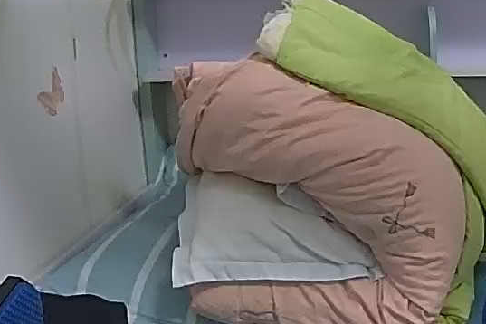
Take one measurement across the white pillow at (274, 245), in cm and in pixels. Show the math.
Actual size ~ 16.0 cm
Opposite edges: (272, 186), (276, 279)
Size in pixels = sqrt((276 - 272)**2 + (279 - 186)**2) = 93 px
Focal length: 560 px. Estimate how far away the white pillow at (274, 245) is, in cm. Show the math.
Depth = focal length * actual size / size in pixels = 560 * 16.0 / 93 = 96.3 cm
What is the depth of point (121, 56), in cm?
135.9
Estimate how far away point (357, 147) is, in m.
0.881
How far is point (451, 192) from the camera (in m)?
0.889
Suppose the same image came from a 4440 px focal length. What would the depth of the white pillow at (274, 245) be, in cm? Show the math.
Depth = focal length * actual size / size in pixels = 4440 * 16.0 / 93 = 763.9 cm
